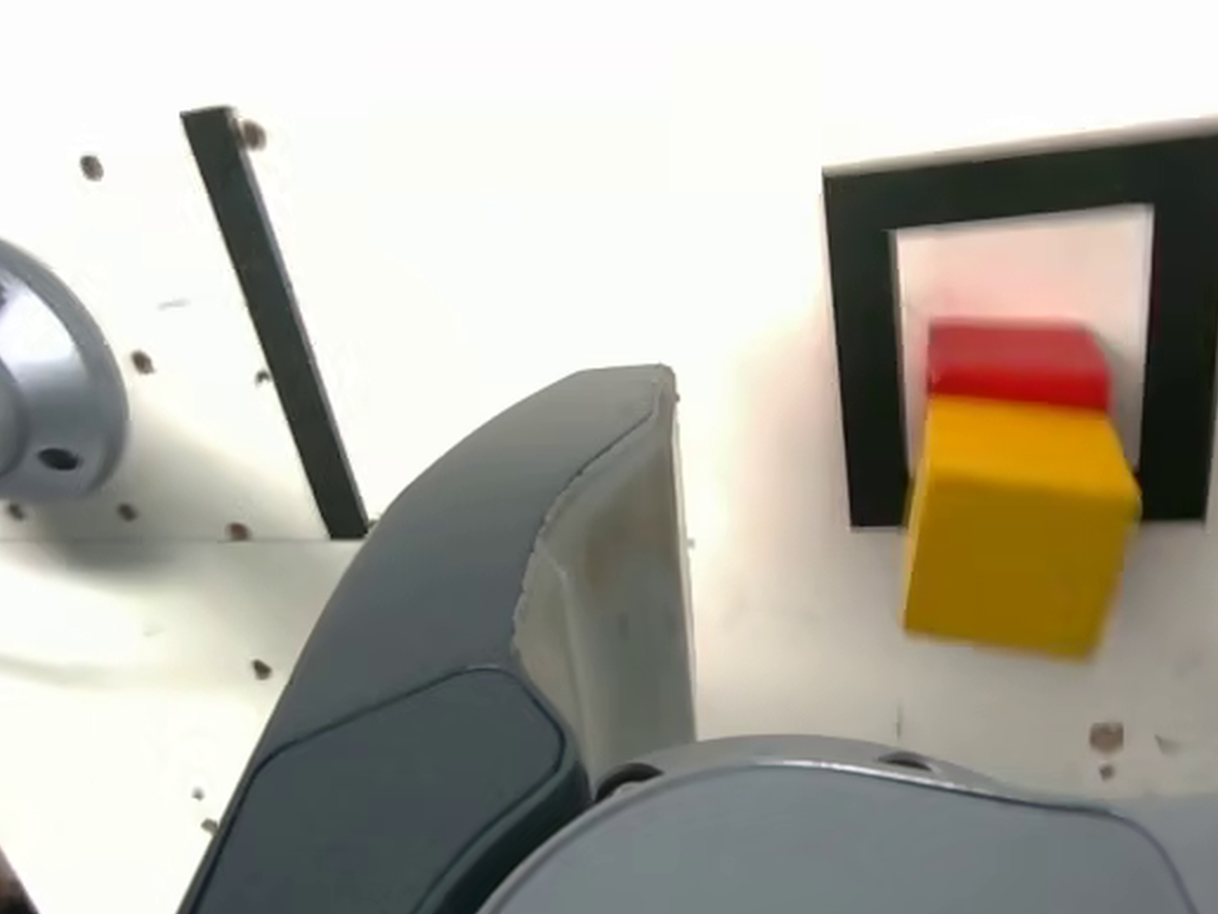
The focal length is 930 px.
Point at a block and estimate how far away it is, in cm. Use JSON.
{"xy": [1025, 499], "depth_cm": 18.6}
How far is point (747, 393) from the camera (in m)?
0.272
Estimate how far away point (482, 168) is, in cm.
26.3
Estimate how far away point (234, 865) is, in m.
0.063
